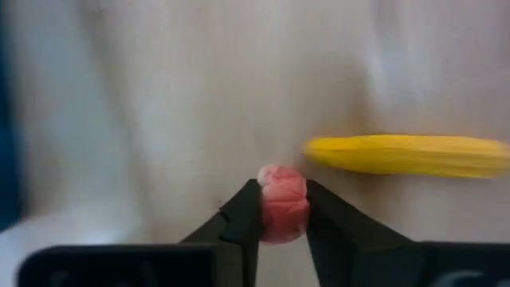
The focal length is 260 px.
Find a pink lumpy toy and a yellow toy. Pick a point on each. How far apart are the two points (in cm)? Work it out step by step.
Pink lumpy toy: at (285, 206), depth ≈ 8.8 cm
Yellow toy: at (459, 156), depth ≈ 8.5 cm
Offset across the image ≈ 6.0 cm
Depth offset = 8.8 − 8.5 = 0.3 cm
Distance = √(offset across the image² + depth offset²) = √(6.0² + 0.3²) = 6.0 cm
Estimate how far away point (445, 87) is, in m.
0.092
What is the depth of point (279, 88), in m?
0.106
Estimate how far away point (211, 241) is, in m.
0.059
